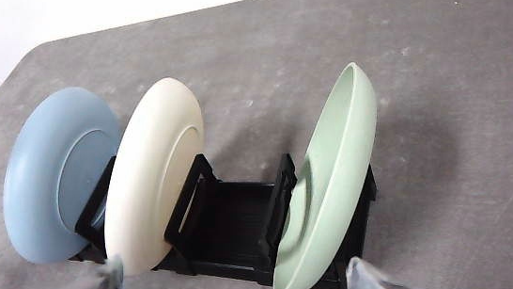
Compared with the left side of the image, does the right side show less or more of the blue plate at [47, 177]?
less
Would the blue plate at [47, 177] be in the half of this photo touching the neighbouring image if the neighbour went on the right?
no
